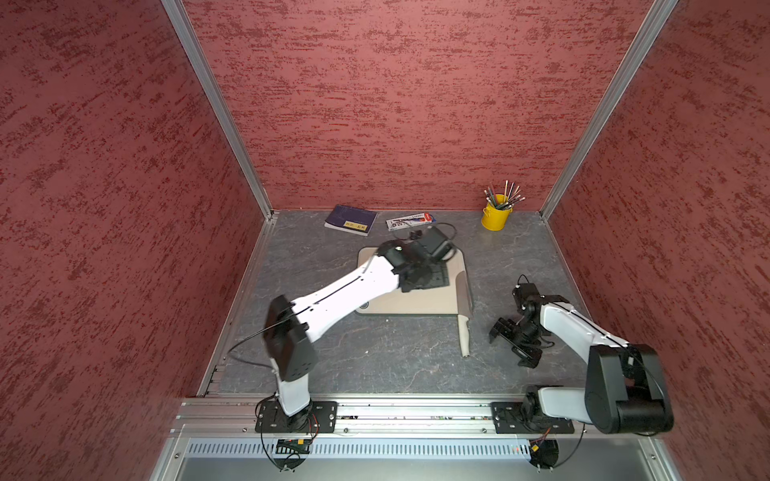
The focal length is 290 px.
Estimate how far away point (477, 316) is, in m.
0.939
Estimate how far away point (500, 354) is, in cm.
86.6
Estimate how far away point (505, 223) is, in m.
1.167
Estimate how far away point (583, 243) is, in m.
1.034
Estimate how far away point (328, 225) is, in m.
1.165
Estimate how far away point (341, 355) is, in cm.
86.2
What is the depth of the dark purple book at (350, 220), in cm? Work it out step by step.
Edge pixels: (329, 214), (371, 225)
True size ≈ 18.8 cm
Size in the image = sqrt((371 - 329)^2 + (225 - 214)^2) = 43 px
Depth = focal length * true size / size in the image = 290 * 18.8 / 43 = 126.8 cm
